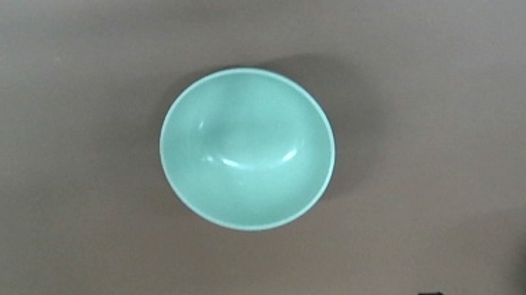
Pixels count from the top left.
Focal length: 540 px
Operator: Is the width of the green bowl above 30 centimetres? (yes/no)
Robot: No
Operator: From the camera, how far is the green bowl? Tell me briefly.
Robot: From the viewpoint of this photo, the green bowl is 46.8 centimetres away.
